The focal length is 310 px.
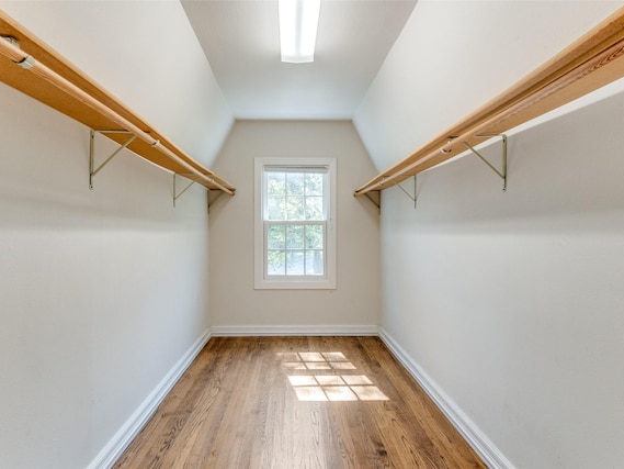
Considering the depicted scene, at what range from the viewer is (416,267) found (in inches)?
101

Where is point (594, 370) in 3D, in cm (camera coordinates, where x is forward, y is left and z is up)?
(105, -92, -45)

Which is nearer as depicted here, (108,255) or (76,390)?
(76,390)

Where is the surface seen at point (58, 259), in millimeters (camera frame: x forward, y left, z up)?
(1141, 980, -98)

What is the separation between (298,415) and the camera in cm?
193

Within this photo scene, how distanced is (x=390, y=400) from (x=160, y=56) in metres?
2.53

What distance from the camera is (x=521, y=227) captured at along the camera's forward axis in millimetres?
1376

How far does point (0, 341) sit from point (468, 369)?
2.08m

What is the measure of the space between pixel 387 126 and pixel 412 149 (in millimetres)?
365

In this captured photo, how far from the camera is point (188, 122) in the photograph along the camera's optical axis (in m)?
2.23

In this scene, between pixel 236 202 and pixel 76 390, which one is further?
pixel 236 202

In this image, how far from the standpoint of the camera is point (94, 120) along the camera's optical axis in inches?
48.3

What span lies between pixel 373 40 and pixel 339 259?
2.18 metres

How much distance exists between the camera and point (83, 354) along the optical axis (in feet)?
4.22

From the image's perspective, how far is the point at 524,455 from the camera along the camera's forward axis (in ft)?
4.40

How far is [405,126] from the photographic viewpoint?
2.33 metres

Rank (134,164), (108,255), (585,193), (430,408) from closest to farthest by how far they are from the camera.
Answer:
(585,193)
(108,255)
(134,164)
(430,408)

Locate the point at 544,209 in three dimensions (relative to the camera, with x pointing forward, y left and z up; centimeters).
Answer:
(125, -91, 10)

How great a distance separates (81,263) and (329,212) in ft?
8.45

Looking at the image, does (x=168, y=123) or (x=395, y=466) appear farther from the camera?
(x=168, y=123)

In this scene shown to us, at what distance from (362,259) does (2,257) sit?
3.04 meters

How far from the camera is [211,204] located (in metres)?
3.39

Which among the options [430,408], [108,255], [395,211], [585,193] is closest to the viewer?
[585,193]
